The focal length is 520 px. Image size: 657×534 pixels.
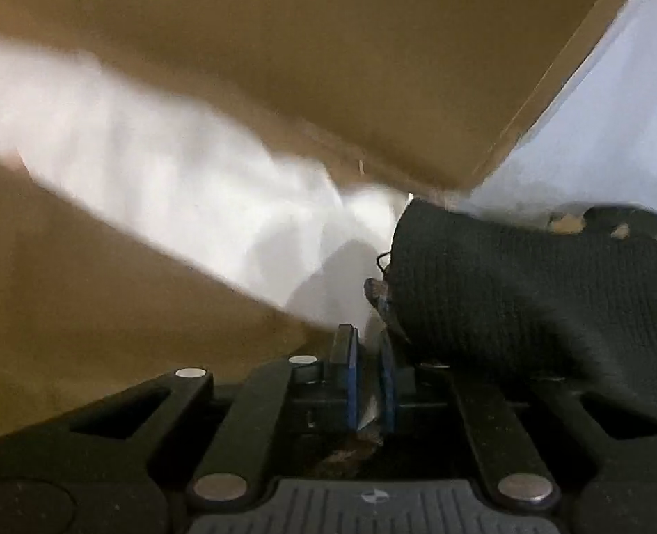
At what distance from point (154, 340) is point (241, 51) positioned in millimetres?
132

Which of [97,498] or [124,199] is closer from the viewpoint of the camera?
[97,498]

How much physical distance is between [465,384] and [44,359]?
0.152m

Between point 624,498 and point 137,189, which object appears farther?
point 137,189

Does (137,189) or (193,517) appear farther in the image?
(137,189)

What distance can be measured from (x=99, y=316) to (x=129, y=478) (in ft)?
0.429

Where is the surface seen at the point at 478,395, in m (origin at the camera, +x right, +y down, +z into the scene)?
(0.025, 0.022, 0.084)

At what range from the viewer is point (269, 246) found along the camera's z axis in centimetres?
18.9

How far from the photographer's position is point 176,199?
18.9 centimetres

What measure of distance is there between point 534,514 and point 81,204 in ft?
0.622

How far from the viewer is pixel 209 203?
0.622ft

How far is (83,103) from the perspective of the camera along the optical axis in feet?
0.667

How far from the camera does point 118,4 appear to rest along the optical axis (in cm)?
22.4

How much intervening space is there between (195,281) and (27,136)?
0.351ft

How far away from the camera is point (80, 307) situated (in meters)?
0.176

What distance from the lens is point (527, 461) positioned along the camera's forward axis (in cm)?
6.2

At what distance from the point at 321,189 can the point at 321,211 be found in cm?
1.1

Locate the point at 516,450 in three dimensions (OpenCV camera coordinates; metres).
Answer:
(0.025, 0.026, 0.065)

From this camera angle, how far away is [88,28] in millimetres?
248

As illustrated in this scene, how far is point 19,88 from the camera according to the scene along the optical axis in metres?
0.206

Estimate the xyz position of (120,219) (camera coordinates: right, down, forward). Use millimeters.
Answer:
(-80, -17, 187)
